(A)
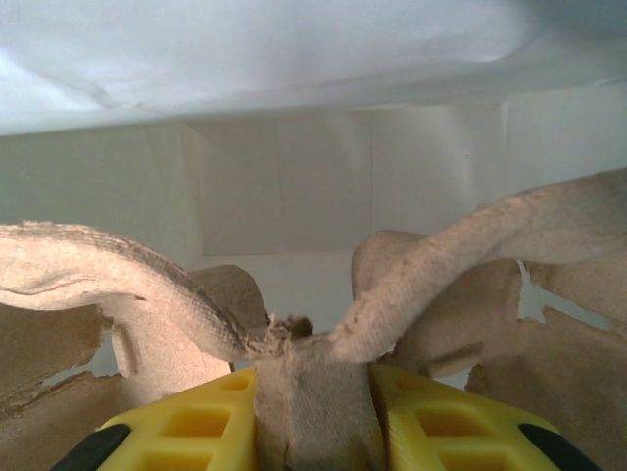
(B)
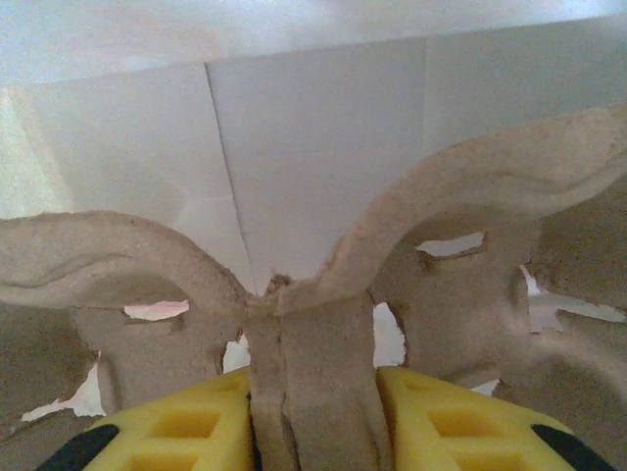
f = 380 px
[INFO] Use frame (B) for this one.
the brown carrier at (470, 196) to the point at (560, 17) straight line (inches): 3.3
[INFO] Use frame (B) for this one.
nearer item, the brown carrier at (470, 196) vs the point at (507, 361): brown carrier at (470, 196)
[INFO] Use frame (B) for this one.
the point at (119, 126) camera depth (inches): 5.5
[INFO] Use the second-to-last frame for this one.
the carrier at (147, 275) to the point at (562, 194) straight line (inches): 2.7
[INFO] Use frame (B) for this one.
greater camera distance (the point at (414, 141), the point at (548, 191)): point at (414, 141)
